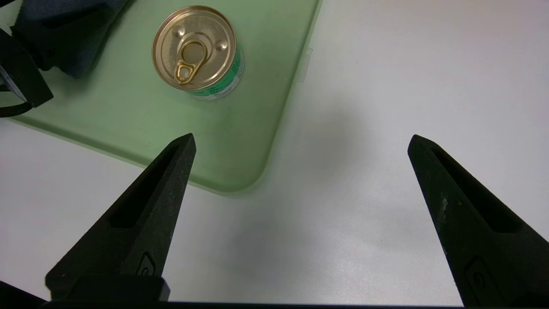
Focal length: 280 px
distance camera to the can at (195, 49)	8.2 inches
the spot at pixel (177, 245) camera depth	9.3 inches
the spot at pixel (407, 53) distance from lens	8.9 inches
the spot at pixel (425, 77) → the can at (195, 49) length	7.2 inches
